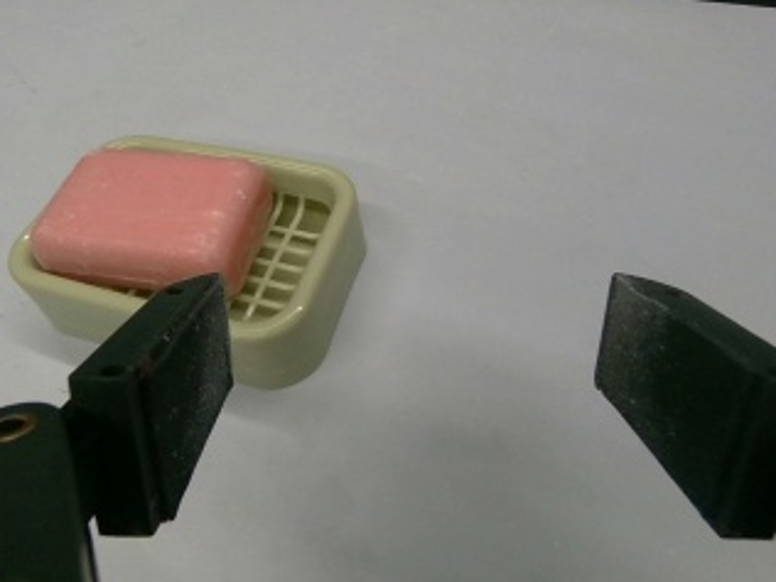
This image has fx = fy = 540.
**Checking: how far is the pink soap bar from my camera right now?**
~18.7cm

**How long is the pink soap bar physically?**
~7.8cm

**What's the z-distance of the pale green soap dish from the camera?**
~17.5cm

